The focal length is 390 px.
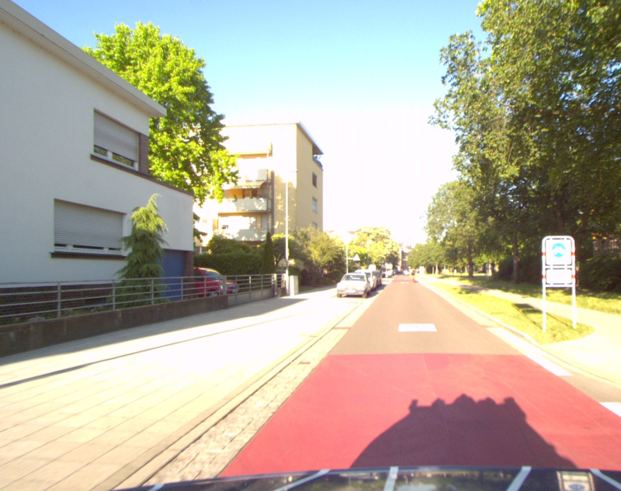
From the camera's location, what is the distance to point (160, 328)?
11.3 meters

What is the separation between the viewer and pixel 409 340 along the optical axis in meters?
8.83

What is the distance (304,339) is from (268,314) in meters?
4.89

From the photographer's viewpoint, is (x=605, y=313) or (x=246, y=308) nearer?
(x=605, y=313)

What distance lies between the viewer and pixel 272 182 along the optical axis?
3872cm

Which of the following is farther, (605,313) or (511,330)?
(605,313)

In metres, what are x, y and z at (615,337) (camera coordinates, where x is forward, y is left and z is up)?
(7.40, -6.80, -2.04)

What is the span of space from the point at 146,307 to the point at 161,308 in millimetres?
1253

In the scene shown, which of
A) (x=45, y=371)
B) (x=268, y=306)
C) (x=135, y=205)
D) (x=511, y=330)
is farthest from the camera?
(x=268, y=306)

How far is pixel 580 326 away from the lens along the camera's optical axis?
8.98 m

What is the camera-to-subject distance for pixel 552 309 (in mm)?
12527

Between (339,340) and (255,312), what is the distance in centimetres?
615

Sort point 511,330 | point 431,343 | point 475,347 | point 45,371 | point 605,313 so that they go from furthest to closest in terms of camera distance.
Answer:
point 605,313
point 511,330
point 431,343
point 475,347
point 45,371

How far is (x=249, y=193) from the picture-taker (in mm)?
39559

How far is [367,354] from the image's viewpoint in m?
7.94

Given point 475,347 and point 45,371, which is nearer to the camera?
point 45,371

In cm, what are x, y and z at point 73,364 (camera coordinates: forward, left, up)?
(750, 384, -203)

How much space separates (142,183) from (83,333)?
8.31 metres

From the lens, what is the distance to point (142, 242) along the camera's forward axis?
13549 mm

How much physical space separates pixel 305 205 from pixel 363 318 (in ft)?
90.5

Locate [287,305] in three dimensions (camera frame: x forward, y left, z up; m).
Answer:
(17.74, 0.83, -2.66)

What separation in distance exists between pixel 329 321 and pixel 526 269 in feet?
70.9

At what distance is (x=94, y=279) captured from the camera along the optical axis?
13.9 meters
